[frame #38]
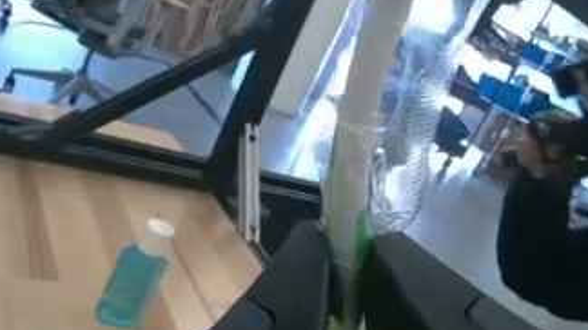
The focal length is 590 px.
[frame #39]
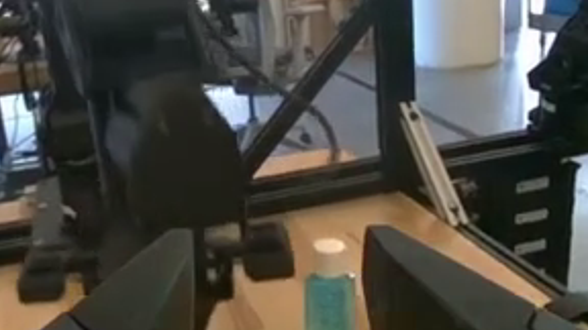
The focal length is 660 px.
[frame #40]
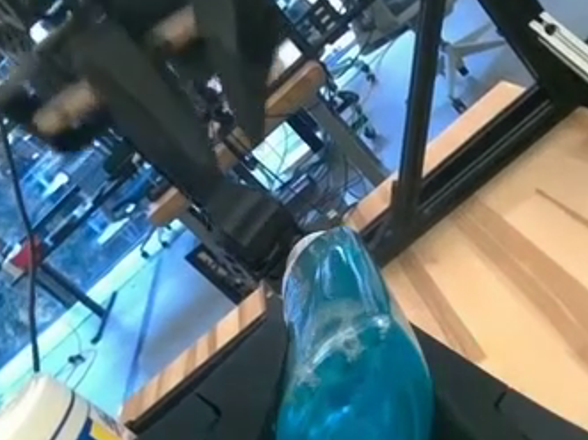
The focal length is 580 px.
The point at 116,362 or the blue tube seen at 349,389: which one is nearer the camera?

blue tube seen at 349,389

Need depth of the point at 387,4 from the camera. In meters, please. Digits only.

2.859

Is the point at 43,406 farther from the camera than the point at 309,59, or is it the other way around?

point at 309,59

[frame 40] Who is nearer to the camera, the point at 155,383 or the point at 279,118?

point at 155,383

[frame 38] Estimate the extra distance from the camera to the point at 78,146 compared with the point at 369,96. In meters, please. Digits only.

0.594

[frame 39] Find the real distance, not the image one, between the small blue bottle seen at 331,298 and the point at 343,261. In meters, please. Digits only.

0.029

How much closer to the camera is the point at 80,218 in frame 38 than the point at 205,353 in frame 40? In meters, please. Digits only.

0.224

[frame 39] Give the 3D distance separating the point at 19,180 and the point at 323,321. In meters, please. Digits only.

2.494

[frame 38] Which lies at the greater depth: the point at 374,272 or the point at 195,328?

point at 195,328

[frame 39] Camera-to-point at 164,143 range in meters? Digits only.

0.325

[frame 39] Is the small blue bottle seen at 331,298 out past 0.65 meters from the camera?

no

